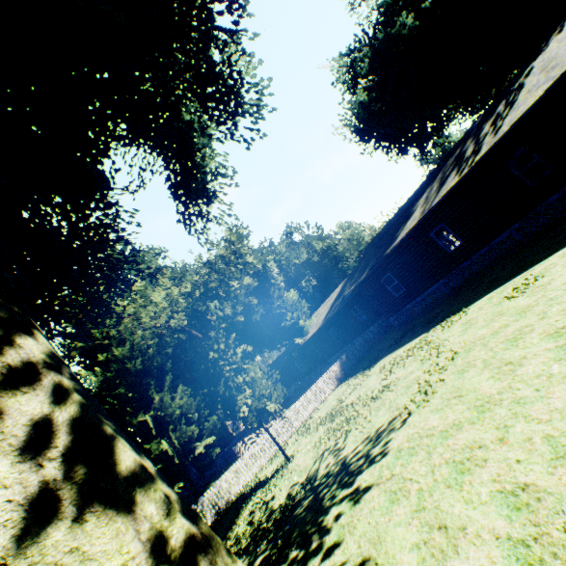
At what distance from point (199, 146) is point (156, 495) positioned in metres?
19.0

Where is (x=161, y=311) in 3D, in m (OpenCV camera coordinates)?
(-12.67, 3.01, 32.39)

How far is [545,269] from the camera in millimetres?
10024

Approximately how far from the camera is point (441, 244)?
1796cm

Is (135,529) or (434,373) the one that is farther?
(434,373)

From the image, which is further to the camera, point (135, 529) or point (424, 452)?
point (424, 452)

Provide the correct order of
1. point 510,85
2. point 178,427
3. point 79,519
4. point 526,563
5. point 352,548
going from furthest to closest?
point 178,427
point 510,85
point 352,548
point 526,563
point 79,519

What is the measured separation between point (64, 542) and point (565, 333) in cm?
828

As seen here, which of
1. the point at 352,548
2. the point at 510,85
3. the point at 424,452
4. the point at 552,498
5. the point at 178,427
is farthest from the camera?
the point at 178,427

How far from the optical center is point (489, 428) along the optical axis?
214 inches

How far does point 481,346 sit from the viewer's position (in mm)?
8697

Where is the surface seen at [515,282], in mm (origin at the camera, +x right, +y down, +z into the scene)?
(8597, -36, 11321)

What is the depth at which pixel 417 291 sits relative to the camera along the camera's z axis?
66.9ft

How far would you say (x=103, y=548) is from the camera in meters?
2.70

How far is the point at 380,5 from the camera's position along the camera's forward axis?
98.6 ft

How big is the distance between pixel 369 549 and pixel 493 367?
4.66 metres

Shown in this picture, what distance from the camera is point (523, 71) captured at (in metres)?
15.5

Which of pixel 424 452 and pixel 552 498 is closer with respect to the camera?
pixel 552 498

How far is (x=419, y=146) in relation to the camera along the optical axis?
32.0 meters

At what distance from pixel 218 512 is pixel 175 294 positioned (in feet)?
74.7

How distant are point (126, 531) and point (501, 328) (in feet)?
31.6

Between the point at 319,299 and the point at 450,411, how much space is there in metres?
46.2

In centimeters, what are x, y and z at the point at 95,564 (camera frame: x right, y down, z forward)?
(-154, 231, 259)
